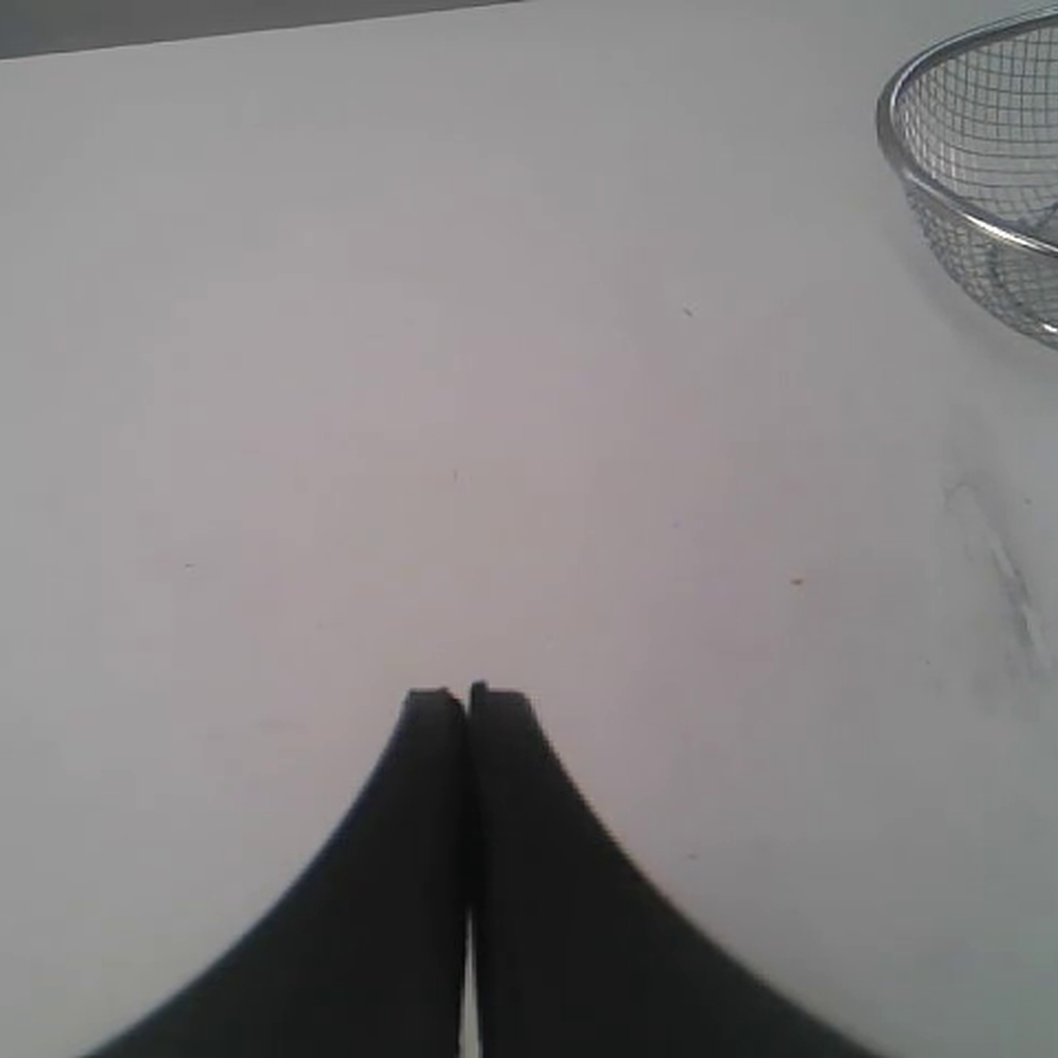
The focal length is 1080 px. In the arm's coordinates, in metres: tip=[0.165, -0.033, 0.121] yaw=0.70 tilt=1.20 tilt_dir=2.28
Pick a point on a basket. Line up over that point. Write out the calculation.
Basket: at (1039, 245)
Going straight down, the gripper lands: below the image
Error right in the image: about 0.164 m
Error up in the image: about 0.208 m
Image right, in the arm's axes = (cos(yaw), sin(yaw)) = (cos(0.70), sin(0.70)) = (0.765, 0.644)
Image up, in the arm's axes = (-sin(yaw), cos(yaw)) = (-0.644, 0.765)
Move = error right * image right + error up * image up = 0.164 * (0.765, 0.644) + 0.208 * (-0.644, 0.765) = (-0.008, 0.265) m
New position = tip + move = (0.165, -0.033) + (-0.008, 0.265) = (0.157, 0.232) m
Length of the move = sqrt((-0.008)^2 + 0.265^2) = 0.265 m
Already lined up (within 0.02 m)? 0.265 >= 0.02, so no
